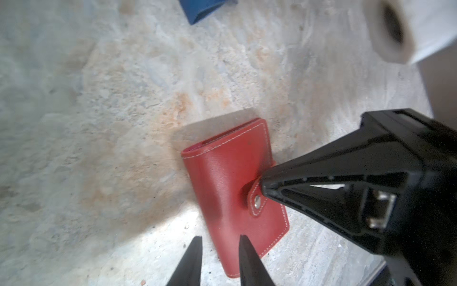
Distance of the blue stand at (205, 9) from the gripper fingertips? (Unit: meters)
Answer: 0.134
